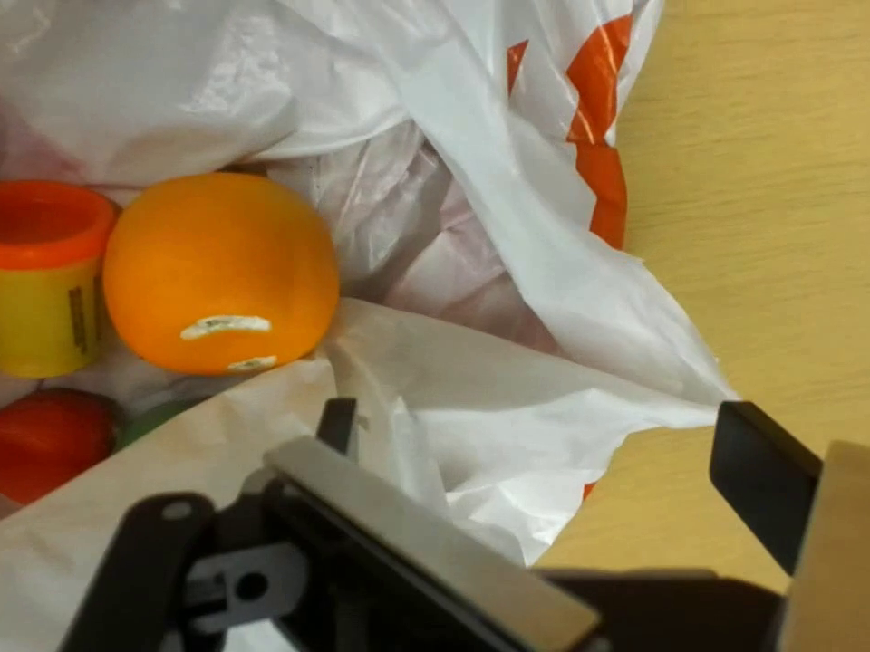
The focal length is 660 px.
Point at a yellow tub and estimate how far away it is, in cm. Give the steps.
Pixel: (33, 313)
Edge pixels: (3, 373), (30, 181)
Size in pixels = √((30 - 3)² + (373 - 181)²) = 194 px
Actual size ≈ 6.7 cm
Distance = focal length · actual size / size in pixels = 660 · 6.7 / 194 = 22.8 cm
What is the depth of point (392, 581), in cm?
8.5
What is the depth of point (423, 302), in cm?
27.1
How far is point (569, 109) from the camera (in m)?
0.210
